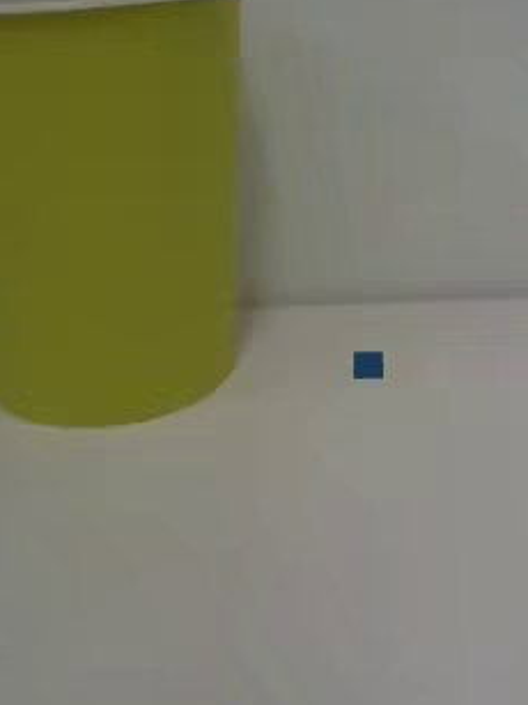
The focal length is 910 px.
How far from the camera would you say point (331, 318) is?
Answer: roughly 647 millimeters
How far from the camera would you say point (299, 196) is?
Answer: roughly 643 millimeters
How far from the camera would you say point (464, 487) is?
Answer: roughly 446 millimeters
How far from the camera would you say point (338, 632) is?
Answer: roughly 360 millimeters
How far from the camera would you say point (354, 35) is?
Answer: roughly 592 millimeters
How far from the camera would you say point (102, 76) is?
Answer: roughly 426 millimeters
